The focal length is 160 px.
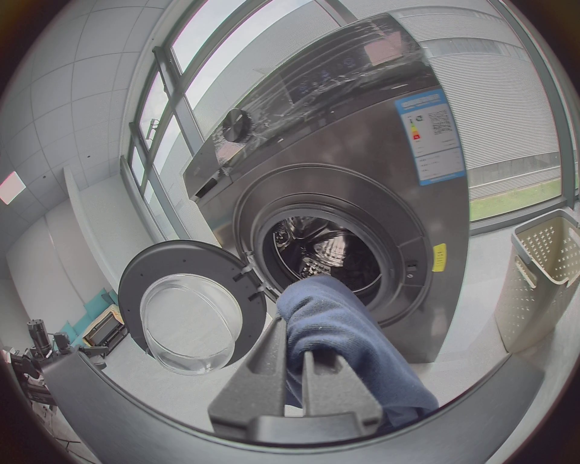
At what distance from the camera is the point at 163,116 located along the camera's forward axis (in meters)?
1.271

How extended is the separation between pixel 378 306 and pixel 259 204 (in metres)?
0.341

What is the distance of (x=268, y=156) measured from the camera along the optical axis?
24.3 centimetres

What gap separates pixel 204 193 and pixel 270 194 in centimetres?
21.0

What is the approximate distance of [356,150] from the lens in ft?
0.598

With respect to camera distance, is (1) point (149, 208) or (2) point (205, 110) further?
(1) point (149, 208)

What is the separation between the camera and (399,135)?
0.147 meters

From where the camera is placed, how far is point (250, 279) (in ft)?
1.398

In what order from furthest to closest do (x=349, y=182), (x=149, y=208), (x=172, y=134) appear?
(x=149, y=208) → (x=172, y=134) → (x=349, y=182)

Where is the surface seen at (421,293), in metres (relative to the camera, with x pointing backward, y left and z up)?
(-0.231, -0.248, -0.118)

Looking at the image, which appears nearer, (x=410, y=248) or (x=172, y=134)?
(x=410, y=248)

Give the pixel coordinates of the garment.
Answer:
(339,330)

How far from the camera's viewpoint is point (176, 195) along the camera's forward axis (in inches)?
76.78

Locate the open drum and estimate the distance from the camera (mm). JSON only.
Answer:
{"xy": [322, 250], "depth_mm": 644}

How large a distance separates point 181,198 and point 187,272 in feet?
6.931

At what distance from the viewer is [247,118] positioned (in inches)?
8.62

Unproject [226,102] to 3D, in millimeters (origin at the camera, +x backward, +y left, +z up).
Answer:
(-988, 514, 1042)

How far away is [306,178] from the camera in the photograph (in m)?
0.242

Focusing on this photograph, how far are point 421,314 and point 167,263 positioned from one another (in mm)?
599
